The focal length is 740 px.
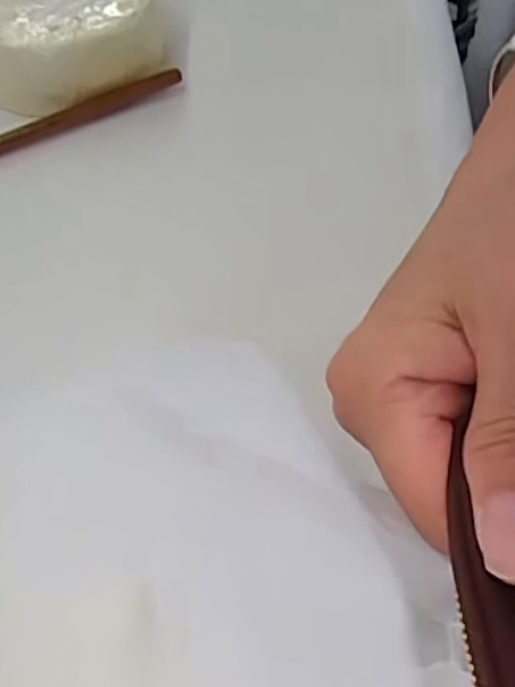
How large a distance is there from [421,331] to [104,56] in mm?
228

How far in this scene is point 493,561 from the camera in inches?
5.64

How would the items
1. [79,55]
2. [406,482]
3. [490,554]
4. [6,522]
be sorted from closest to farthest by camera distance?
1. [490,554]
2. [406,482]
3. [79,55]
4. [6,522]

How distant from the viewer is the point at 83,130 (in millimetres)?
346

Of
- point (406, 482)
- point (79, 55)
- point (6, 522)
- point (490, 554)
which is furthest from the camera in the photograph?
point (6, 522)

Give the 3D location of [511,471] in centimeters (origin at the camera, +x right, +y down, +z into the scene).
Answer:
(5.1, 2.6, 14.7)

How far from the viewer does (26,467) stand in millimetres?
408

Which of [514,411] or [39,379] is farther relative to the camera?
[39,379]

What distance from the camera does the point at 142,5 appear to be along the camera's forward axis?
1.087ft

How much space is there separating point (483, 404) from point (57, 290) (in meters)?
0.29

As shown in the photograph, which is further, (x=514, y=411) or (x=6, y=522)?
(x=6, y=522)

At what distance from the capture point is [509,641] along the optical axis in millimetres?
141

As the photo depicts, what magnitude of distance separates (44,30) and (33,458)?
0.719 ft

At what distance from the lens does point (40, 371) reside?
408 millimetres

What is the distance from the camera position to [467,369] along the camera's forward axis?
0.549 ft

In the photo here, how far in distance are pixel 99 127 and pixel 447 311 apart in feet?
0.77

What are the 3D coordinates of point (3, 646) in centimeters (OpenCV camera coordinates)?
(-13.2, 15.8, 37.7)

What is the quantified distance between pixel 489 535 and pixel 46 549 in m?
0.32

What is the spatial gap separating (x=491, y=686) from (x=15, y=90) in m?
0.30

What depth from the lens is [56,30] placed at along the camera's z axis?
0.32 metres

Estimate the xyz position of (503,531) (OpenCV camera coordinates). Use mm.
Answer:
(49, 38, 145)

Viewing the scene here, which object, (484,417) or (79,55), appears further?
(79,55)

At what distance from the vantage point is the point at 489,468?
0.15 metres
